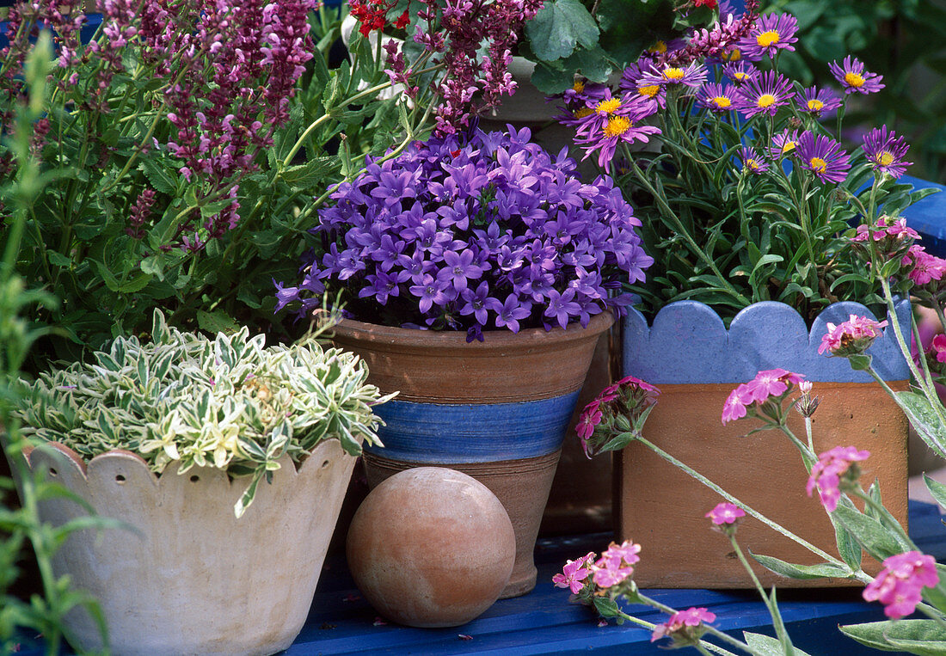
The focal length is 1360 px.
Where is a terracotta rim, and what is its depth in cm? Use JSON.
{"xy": [460, 336], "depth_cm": 87.7}
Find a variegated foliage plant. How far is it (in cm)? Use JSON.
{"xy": [206, 401], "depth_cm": 78.9}
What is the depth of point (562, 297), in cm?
88.3
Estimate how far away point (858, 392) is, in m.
0.929
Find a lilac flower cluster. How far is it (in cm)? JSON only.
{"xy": [476, 240], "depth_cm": 89.2}
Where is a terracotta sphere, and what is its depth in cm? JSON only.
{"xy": [431, 548], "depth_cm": 85.1}
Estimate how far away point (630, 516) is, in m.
0.948
